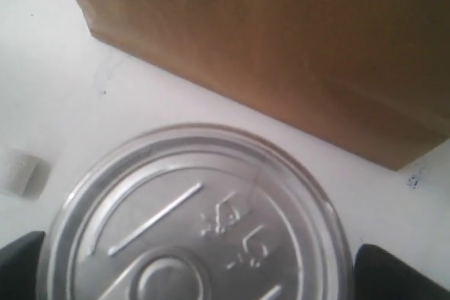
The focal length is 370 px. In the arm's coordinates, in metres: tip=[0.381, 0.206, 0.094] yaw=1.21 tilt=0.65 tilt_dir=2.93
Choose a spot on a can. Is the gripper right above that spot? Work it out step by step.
Can: at (196, 250)
Going straight down, the gripper lands at: (204, 265)
Gap right in the picture ≈ 0.000 m
Gap up in the picture ≈ 0.003 m
Picture right, in the arm's axes = (cos(yaw), sin(yaw)) = (cos(1.21), sin(1.21)) = (0.353, 0.936)
Picture up, in the arm's axes = (-sin(yaw), cos(yaw)) = (-0.936, 0.353)
Move = gap right × picture right + gap up × picture up = 0.000 × (0.353, 0.936) + 0.003 × (-0.936, 0.353) = (-0.003, 0.001) m
Target = tip + move = (0.381, 0.206) + (-0.003, 0.001) = (0.378, 0.207) m
Length of the move = √((-0.003)² + 0.001²) = 0.003 m
Lined up (within 0.02 m)? 0.003 < 0.02, so yes
